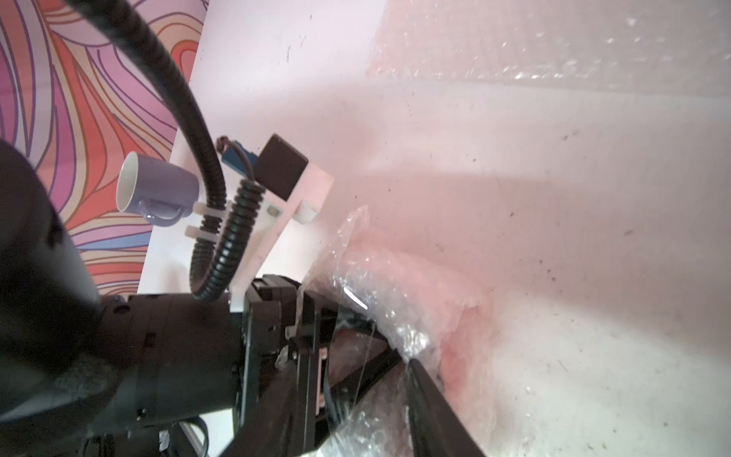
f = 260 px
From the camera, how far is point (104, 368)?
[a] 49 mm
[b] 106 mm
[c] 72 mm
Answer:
b
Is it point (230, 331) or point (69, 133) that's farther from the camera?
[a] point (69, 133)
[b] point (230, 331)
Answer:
a
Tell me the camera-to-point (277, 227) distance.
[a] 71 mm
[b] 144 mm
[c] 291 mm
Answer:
b
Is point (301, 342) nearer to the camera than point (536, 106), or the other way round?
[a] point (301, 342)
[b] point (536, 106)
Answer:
a
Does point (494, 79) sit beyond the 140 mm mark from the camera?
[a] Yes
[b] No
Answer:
a
